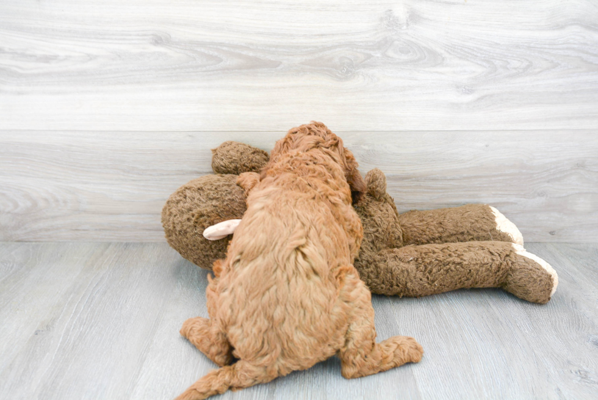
the brown teddy bear at <384, 236> length	45 cm
